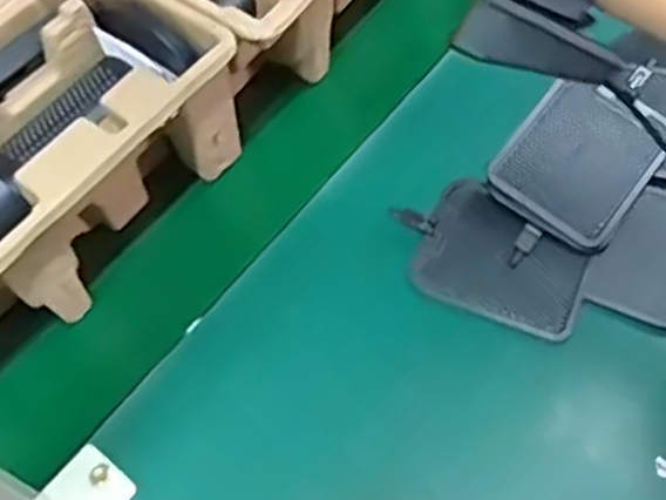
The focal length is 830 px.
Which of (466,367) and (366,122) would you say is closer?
(466,367)

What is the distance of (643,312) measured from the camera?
469 millimetres

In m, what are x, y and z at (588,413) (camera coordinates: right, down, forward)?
(0.143, 0.091, 0.461)

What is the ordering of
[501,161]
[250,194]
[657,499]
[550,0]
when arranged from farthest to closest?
[250,194]
[501,161]
[657,499]
[550,0]

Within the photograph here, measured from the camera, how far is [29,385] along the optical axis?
519 millimetres

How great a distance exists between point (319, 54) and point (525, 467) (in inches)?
12.00

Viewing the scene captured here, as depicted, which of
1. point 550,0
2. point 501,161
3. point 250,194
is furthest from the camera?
point 250,194

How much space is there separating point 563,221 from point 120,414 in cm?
27.5

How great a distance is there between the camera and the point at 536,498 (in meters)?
0.454

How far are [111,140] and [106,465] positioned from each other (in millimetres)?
173

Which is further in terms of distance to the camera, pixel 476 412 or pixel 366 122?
pixel 366 122

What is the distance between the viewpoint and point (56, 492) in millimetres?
453

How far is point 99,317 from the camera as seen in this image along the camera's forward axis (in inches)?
21.90

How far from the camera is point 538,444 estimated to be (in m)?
0.462

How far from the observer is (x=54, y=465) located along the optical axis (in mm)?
517

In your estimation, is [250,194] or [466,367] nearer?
[466,367]

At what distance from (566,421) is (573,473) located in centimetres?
2.8

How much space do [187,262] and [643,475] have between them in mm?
327

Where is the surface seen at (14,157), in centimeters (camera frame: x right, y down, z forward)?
(-17.7, -5.2, 47.5)

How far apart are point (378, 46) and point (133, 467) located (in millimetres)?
326

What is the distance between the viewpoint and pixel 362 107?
1.996 feet

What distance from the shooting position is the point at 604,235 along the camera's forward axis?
1.535ft

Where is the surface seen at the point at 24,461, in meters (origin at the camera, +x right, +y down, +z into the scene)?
(-0.180, 0.123, 0.504)
